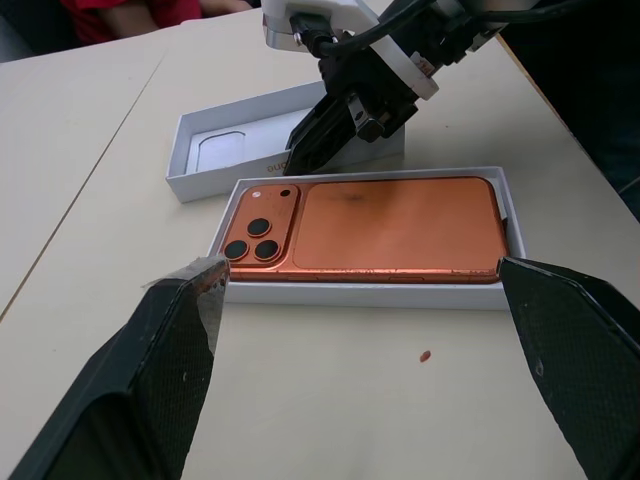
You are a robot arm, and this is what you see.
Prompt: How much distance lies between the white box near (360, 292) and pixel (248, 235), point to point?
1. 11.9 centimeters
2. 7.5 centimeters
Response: 2. 7.5 centimeters

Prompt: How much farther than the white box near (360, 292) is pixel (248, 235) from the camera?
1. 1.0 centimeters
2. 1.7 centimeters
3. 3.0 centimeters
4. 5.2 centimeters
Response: 3. 3.0 centimeters

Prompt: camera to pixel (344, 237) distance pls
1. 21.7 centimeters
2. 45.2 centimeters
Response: 1. 21.7 centimeters

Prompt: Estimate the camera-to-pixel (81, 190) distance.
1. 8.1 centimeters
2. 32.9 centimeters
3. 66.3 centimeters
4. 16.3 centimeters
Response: 2. 32.9 centimeters

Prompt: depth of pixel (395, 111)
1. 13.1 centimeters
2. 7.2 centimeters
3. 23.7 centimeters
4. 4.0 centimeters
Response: 3. 23.7 centimeters

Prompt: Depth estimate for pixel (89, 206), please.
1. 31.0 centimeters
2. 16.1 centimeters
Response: 1. 31.0 centimeters

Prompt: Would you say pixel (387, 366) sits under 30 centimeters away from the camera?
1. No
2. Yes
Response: 2. Yes

